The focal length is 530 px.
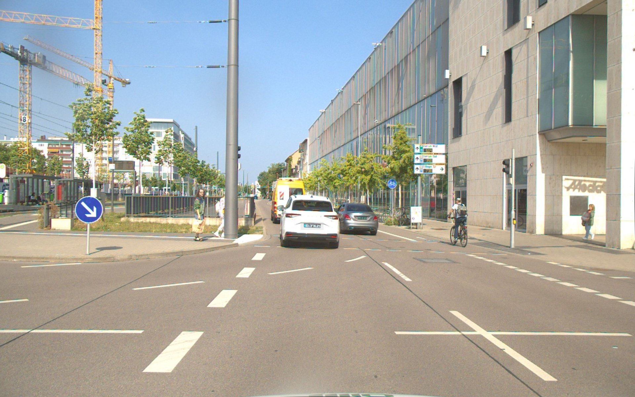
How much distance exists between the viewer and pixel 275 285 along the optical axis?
986 centimetres

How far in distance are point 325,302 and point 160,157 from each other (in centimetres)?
3779

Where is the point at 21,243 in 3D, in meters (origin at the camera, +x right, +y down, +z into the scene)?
(-8.20, 1.25, 14.51)

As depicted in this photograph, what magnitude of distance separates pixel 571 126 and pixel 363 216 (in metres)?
9.57

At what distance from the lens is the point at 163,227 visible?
23886mm

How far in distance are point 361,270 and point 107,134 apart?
658 inches

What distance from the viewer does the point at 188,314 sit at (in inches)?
290

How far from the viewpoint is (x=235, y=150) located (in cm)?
1896

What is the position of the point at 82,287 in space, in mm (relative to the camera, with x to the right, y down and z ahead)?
(-4128, 1505, 9175)

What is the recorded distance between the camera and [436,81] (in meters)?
40.0

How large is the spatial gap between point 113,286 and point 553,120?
20756 millimetres

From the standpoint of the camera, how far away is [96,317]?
693 centimetres

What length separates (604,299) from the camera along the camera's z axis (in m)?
9.22

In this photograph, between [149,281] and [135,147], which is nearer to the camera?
[149,281]

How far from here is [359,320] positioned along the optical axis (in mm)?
7066

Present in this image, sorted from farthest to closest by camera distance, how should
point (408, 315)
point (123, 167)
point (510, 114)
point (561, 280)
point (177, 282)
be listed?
1. point (123, 167)
2. point (510, 114)
3. point (561, 280)
4. point (177, 282)
5. point (408, 315)

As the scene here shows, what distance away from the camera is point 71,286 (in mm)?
9275

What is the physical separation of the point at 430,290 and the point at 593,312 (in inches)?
106

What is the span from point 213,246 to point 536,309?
9.73m

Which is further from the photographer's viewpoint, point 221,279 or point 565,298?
point 221,279

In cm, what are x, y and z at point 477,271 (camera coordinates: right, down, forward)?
(368, 172, 1271)

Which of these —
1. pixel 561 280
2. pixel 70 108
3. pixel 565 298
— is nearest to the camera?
pixel 565 298
